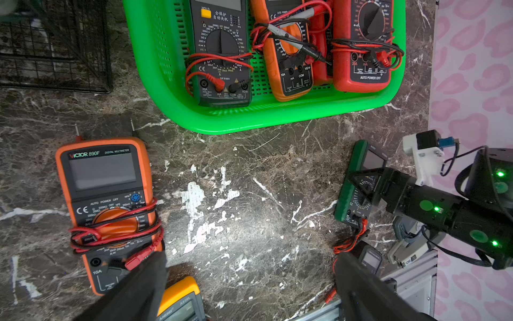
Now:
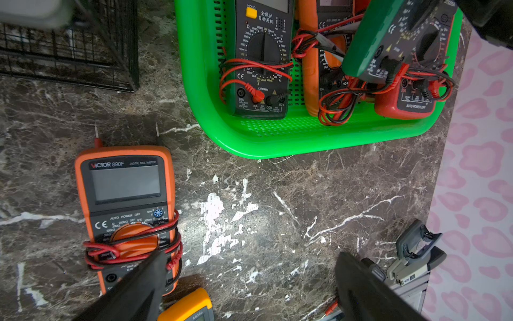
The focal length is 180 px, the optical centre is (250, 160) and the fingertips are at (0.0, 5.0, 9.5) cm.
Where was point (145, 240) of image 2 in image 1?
[124, 223]
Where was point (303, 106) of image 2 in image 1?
[271, 95]
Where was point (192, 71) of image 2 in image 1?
[145, 65]
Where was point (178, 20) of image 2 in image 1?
[128, 21]
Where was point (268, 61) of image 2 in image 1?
[227, 54]
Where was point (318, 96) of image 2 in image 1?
[281, 81]
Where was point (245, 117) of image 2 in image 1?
[213, 106]
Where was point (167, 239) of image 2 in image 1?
[146, 222]
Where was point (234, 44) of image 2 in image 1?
[193, 41]
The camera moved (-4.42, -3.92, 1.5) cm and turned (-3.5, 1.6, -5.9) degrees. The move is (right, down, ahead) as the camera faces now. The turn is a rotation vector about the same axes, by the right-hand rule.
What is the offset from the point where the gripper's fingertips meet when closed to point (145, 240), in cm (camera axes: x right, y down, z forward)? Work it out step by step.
Match in image 1: (124, 223)
Lens distortion: small
With the camera's turn undone = (124, 223) rotated by (3.5, -1.6, 5.9) degrees = (113, 199)
Parallax in y = 199 - 240 = -41 px
Pixels from centre = 199 - 160 = 39 px
Depth = (focal length * move down - pixels from centre * move ahead) / parallax = (180 * (-3.92) - 39 * 1.5) / (-41) = (-705.6 - 58.5) / (-41) = -764.1 / (-41) = 18.6 cm
Right of the camera: about -10.9 cm
Down from the camera: about 7.7 cm
From the fingertips = (right, down, depth) - fingertips = (-10.9, 7.7, 18.6) - (0.0, 5.0, 9.5) = (-10.9, 2.7, 9.1) cm
Between the fingers? no
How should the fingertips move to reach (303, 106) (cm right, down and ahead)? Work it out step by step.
Match in image 1: (271, 95)
Lens distortion: small
With the camera's turn undone = (271, 95) rotated by (3.5, -1.6, 5.9) degrees = (274, 85)
Parallax in x = 274 - 303 = -29 px
Pixels from centre = 274 - 250 = 24 px
Depth = (focal length * move right - pixels from centre * move ahead) / parallax = (180 * (-4.42) - 24 * 1.5) / (-29) = (-795.6 - 36) / (-29) = -831.6 / (-29) = 28.7 cm
Right of the camera: about 8.4 cm
Down from the camera: about -8.0 cm
From the fingertips = (right, down, depth) - fingertips = (8.4, -8.0, 28.7) - (0.0, 5.0, 9.5) = (8.4, -13.0, 19.2) cm
Between the fingers? no
